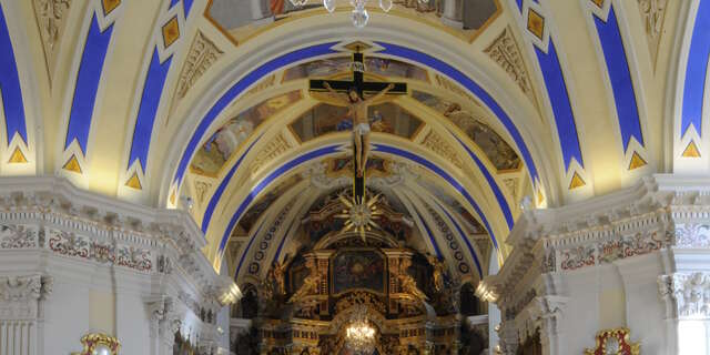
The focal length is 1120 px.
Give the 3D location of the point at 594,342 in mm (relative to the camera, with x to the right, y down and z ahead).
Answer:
(3173, 2187, 14906)

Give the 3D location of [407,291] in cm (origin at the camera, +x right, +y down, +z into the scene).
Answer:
(136, 293, 2895)

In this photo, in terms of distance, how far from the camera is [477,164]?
20672mm

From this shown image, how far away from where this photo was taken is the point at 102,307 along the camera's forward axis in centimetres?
1461

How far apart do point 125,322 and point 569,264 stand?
19.9ft

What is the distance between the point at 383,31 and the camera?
17.0 m

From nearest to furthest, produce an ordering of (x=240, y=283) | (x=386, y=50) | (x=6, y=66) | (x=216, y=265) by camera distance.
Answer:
(x=6, y=66), (x=386, y=50), (x=216, y=265), (x=240, y=283)

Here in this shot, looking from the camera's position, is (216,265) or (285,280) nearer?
(216,265)

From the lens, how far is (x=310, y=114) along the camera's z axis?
21.1 meters

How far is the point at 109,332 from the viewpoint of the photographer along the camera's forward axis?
1460cm

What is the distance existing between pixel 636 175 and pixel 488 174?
5828 mm

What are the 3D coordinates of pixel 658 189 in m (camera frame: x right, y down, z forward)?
(3.75, 0.14, 13.89)

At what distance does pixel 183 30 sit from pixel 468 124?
6.37 metres

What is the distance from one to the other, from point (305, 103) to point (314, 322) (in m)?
10.0

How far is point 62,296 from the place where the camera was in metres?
13.9

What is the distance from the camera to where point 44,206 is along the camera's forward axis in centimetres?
1367

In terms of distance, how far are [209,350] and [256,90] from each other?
16.7ft

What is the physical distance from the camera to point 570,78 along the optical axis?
15391mm

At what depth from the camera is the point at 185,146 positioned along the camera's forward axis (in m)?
16.6

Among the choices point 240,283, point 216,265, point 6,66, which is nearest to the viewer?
point 6,66

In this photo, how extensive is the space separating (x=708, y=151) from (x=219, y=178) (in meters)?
9.06

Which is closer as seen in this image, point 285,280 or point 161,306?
point 161,306
